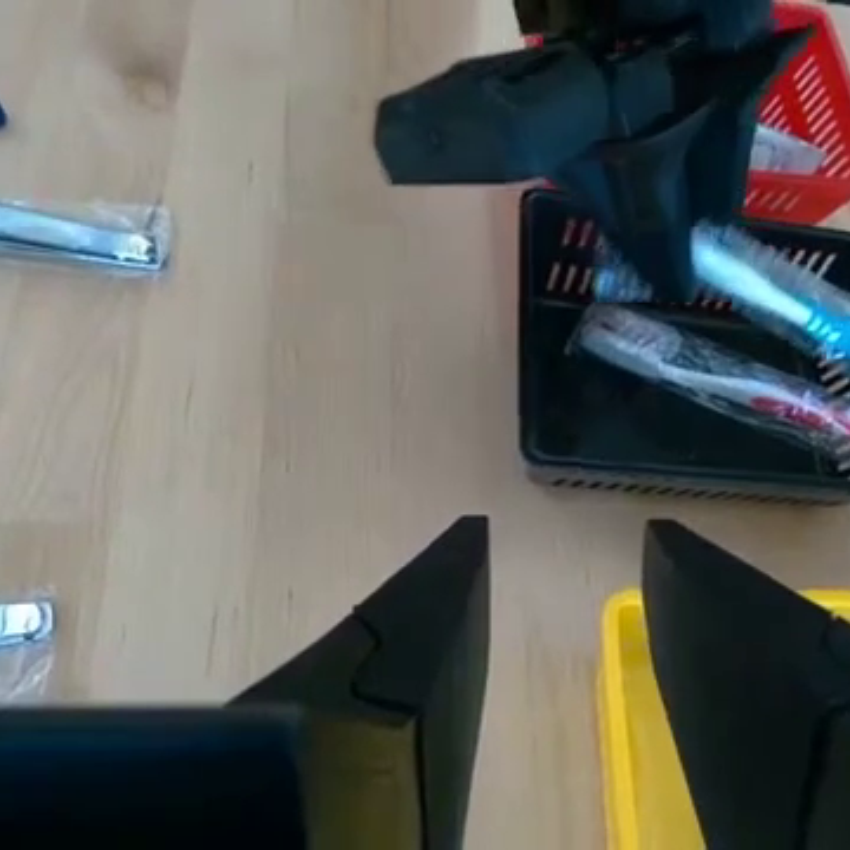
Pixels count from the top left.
Query: Is a small rightward camera yaw a good way to centre the toothbrush located at (624, 338)? Return JSON.
Result: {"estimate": "yes"}
Query: If this photo were cut into a left photo and a right photo, which one, left or right, would the toothbrush located at (624, 338) mostly be missing from? Return JSON.
Result: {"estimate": "left"}
